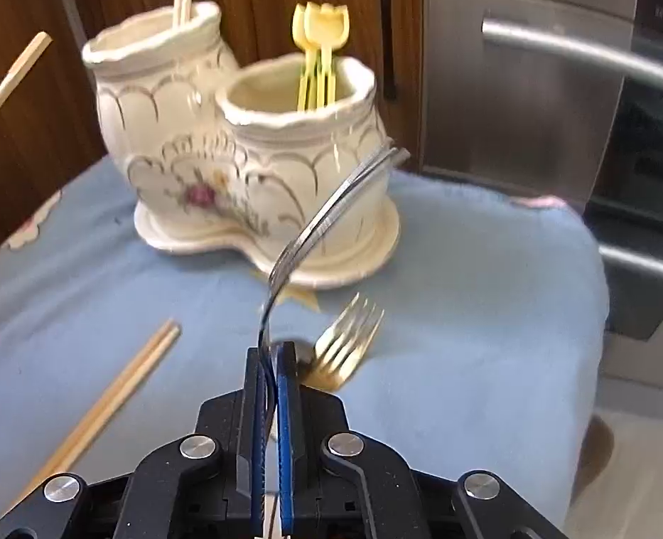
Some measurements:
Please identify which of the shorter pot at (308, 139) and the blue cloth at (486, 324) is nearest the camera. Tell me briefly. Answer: Going with the shorter pot.
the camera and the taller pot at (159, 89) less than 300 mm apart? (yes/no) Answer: yes
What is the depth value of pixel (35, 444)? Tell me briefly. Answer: I'd say 192 mm.
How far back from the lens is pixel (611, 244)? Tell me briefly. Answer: It's about 423 mm away.
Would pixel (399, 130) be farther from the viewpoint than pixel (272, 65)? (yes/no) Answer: yes
